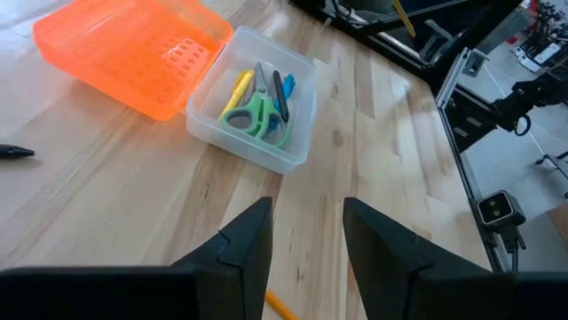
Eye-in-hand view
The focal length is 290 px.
Prompt: Where, right or left, would the black pen at pixel x=24, y=152 be in a left-right mirrored copy of the picture?
Response: right

Prompt: To crop the black pen at pixel x=24, y=152 out of this picture while leaving the yellow pen at pixel x=247, y=75 in, which edge, right or left, should the crop come from?
Response: left

Prompt: In OpenGL-style texture coordinates with v = 0 at the bottom of the image, which has the greater v, the black pen at pixel x=24, y=152 or the pencil at pixel x=275, y=302?
Response: the black pen

Prompt: If a function returns true when its first argument is nearer the camera, does `check(the yellow pen at pixel x=247, y=75, the pencil at pixel x=275, y=302)` return true?
Response: no

